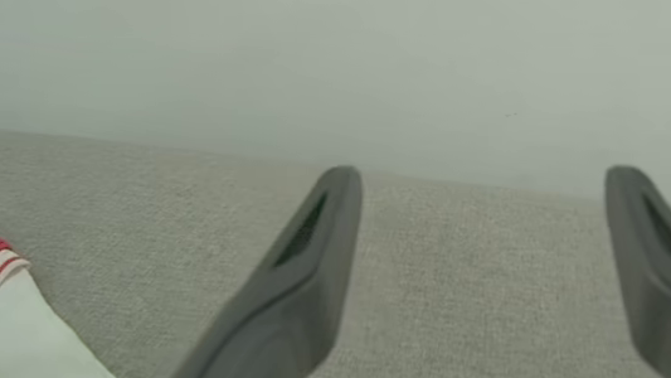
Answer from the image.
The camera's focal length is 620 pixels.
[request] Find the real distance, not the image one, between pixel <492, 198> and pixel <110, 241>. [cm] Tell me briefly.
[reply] Looks like 22 centimeters.
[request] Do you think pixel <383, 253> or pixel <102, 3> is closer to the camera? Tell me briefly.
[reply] Pixel <383, 253>, it seems.
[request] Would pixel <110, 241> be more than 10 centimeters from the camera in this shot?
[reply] yes
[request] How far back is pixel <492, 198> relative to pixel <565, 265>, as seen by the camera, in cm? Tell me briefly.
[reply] About 7 centimeters.
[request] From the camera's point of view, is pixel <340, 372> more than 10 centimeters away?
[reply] yes
